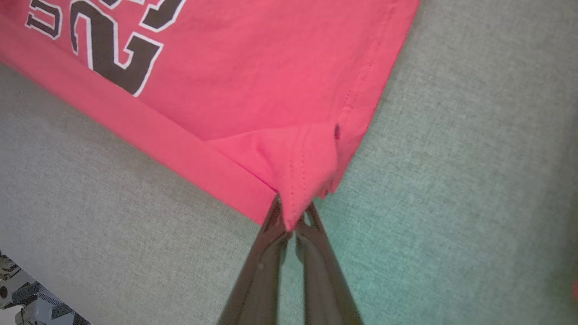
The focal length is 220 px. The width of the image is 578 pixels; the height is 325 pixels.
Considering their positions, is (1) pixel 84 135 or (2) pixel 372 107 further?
(1) pixel 84 135

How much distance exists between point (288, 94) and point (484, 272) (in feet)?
0.469

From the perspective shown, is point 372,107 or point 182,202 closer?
point 372,107

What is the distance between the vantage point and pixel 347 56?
0.395ft

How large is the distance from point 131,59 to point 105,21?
0.124 feet

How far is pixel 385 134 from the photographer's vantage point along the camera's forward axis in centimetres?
12.2

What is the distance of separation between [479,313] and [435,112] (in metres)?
0.111

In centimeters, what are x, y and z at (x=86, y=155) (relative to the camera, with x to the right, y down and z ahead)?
(-14.3, -1.8, 15.3)

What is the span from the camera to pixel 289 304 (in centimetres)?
12.7

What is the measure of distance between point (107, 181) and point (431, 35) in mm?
224

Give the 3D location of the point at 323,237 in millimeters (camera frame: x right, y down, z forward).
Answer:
(12, 20, 77)

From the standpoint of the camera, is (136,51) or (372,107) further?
(136,51)

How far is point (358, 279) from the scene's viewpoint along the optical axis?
0.403ft

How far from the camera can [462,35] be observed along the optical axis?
122 mm

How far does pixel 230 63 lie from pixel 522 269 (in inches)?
7.76

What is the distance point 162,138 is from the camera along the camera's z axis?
0.134 meters

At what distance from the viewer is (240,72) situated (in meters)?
0.131

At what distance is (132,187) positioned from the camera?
14.6 centimetres

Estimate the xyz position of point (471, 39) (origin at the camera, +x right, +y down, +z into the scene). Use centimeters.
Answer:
(10.4, -8.1, 12.1)

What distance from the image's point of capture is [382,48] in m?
0.117

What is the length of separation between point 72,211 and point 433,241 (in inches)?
9.40
